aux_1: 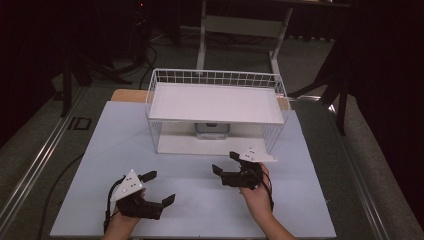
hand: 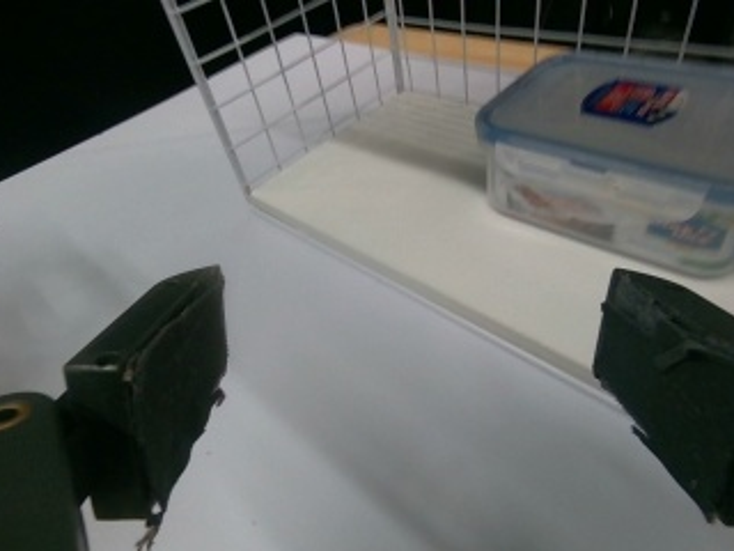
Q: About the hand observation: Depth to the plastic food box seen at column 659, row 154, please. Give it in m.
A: roughly 0.188 m
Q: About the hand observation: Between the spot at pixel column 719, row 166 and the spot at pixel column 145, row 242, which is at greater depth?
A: the spot at pixel column 145, row 242
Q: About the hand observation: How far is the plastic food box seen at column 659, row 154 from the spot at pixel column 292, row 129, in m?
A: roughly 0.282 m
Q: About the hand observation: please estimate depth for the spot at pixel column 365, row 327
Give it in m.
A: roughly 0.239 m
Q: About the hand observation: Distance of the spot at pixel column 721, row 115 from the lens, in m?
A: roughly 0.197 m
